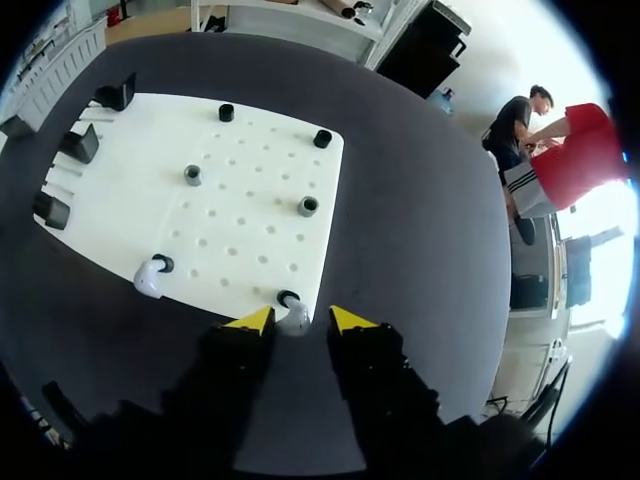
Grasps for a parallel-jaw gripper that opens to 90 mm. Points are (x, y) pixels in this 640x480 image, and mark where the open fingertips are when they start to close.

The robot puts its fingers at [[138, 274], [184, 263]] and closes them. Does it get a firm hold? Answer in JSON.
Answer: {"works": true}

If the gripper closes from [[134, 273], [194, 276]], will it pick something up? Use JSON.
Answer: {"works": true}

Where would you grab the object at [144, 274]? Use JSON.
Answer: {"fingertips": [[155, 226], [176, 325]]}

